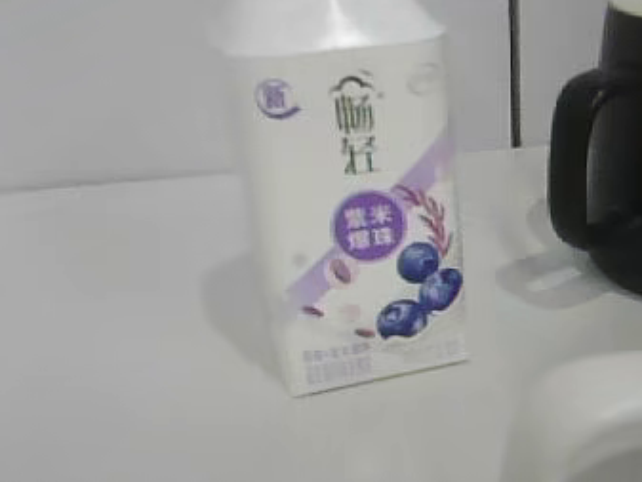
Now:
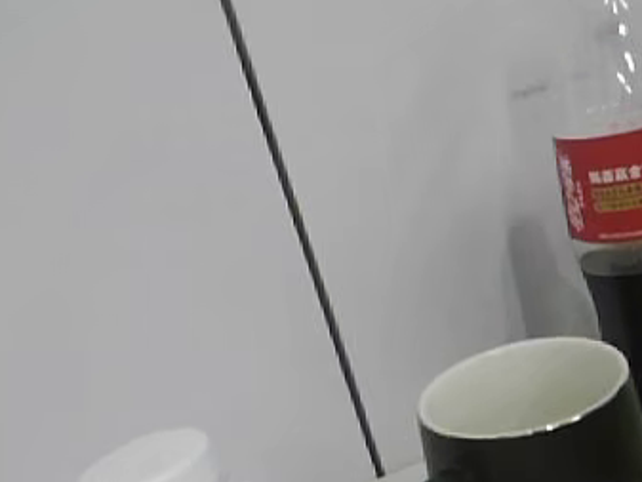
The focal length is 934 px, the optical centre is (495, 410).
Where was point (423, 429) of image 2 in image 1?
[614, 15]
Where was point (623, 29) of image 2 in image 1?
out of view
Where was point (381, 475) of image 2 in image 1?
[518, 145]
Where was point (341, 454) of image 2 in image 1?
[482, 108]
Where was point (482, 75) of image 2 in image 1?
out of view
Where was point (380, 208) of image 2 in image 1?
out of view
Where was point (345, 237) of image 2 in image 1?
out of view
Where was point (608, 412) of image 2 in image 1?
out of view
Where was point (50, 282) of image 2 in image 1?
out of view
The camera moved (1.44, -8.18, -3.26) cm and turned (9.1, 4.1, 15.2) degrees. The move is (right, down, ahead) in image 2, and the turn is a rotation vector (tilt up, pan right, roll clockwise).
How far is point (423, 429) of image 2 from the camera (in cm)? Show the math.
Match in image 1: (614, 15)
Lens distortion: small
Without the rotation = (614, 15) rotated by (-9.1, -4.1, -15.2) degrees = (460, 172)
Parallax in y = 172 − 429 = -257 px
Pixels from centre = 172 − 410 = -238 px
Depth = (focal length × move down − pixels from centre × move ahead) / parallax = (934 × (-8.18) − (-238) × (-3.26)) / (-257) = (-7640.12 − 775.88) / (-257) = -8416 / (-257) = 32.7 cm
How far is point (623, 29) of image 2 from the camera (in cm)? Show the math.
Match in image 1: out of view, so can't triangulate
Depth ≈ 37.1 cm
